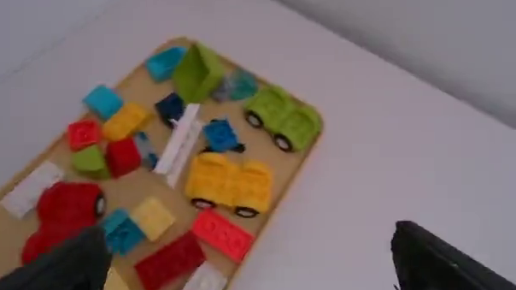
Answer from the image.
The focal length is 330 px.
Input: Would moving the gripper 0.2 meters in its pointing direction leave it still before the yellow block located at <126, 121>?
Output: Yes.
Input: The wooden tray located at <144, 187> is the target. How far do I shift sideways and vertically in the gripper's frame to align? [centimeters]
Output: Left by 12.4 centimeters, down by 17.1 centimeters.
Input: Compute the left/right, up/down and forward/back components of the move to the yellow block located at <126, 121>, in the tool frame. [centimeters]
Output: Left by 15.3 centimeters, down by 11.0 centimeters, forward by 29.9 centimeters.
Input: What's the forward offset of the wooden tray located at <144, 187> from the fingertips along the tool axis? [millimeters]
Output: Around 245 millimeters.
